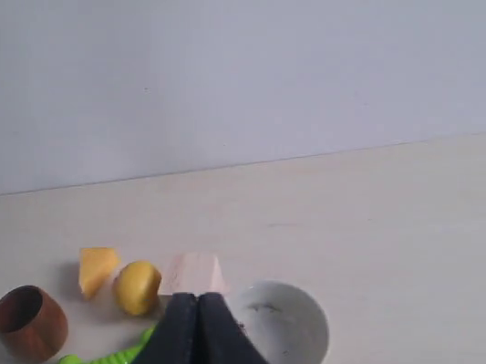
(1) Horizontally speaking, is the bowl located at (x=281, y=331) right of the tool tip? Yes or no?
Solution: Yes.
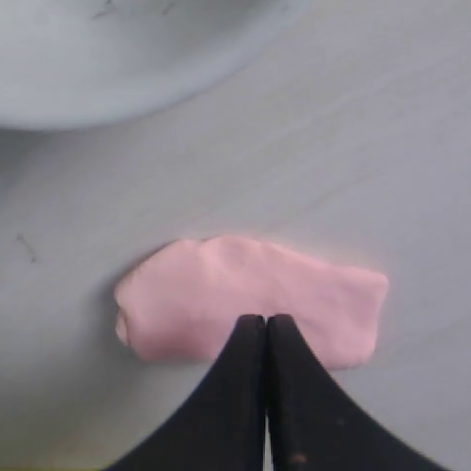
(2) Horizontally speaking, is the bowl located at (x=95, y=59) right of the tool tip? Yes or no?
Solution: No.
